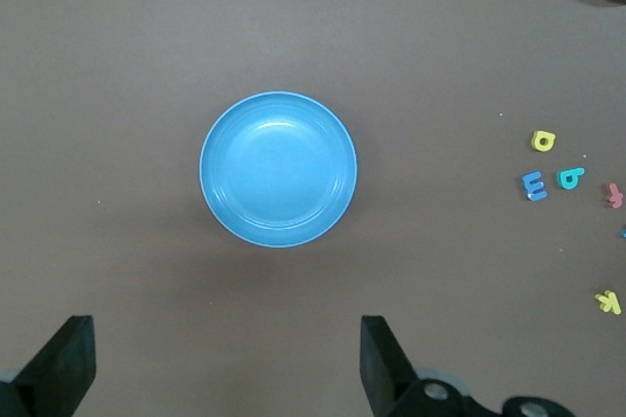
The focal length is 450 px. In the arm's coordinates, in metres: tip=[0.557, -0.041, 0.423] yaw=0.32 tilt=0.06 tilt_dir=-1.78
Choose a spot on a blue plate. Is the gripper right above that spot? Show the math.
Blue plate: pixel (278, 164)
Where the gripper would land: (259, 157)
Offset right in the picture ≈ 0.024 m
Offset up in the picture ≈ -0.009 m
Picture right, in the arm's axes = (cos(yaw), sin(yaw)) = (cos(0.32), sin(0.32)) = (0.949, 0.315)
Picture up, in the arm's axes = (-sin(yaw), cos(yaw)) = (-0.315, 0.949)
Move = offset right × picture right + offset up × picture up = 0.024 × (0.949, 0.315) + (-0.009) × (-0.315, 0.949) = (0.026, -0.001) m
New position = tip + move = (0.557, -0.041) + (0.026, -0.001) = (0.583, -0.042) m
Distance to move = √(0.026² + (-0.001)²) = 0.026 m
Lined up (within 0.02 m)? 0.026 ≥ 0.02, so no
